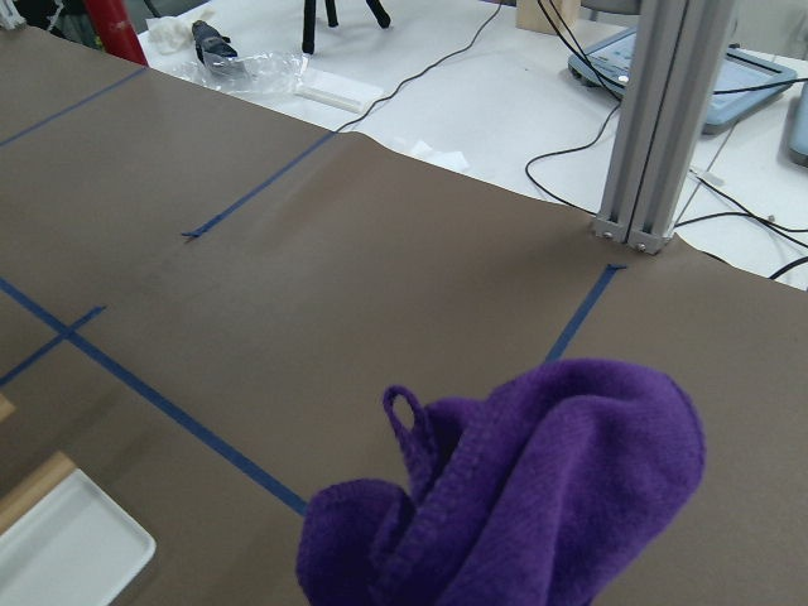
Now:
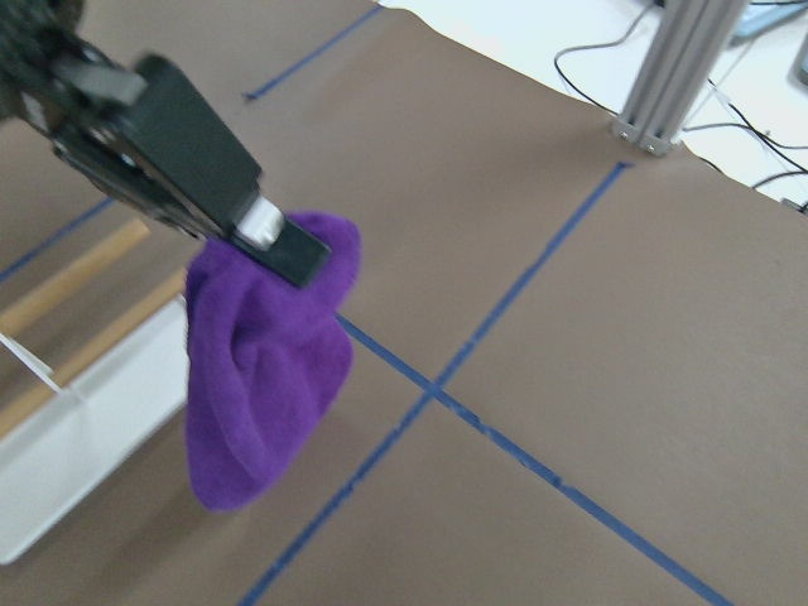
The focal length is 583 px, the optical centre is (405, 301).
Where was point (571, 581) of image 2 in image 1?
out of view
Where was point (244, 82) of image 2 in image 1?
[185, 222]
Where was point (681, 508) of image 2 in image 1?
out of view
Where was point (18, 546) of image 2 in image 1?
out of view
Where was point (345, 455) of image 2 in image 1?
out of view
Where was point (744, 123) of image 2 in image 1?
[741, 210]
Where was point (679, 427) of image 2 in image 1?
out of view
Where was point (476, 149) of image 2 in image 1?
[443, 267]
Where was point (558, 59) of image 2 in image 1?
[529, 168]
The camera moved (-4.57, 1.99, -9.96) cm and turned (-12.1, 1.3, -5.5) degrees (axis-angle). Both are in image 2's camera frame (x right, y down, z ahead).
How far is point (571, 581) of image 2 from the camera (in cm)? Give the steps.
Same point in image 1: out of view, so can't triangulate
Depth by eye ≈ 43.3 cm
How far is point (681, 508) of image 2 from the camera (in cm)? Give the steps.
Same point in image 1: out of view, so can't triangulate
Depth by eye ≈ 45.9 cm
